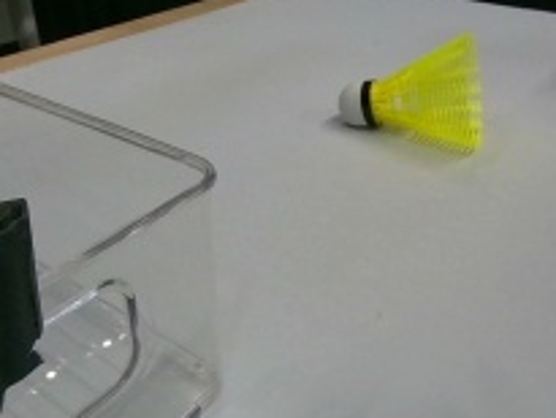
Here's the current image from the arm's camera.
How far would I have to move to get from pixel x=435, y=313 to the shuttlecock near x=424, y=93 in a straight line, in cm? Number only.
14.9
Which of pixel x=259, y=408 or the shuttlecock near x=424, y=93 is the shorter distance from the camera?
pixel x=259, y=408
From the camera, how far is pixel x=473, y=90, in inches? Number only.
12.9
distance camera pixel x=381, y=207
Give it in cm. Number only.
28.2
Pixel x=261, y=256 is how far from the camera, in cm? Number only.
24.8
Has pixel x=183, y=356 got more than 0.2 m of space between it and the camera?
No
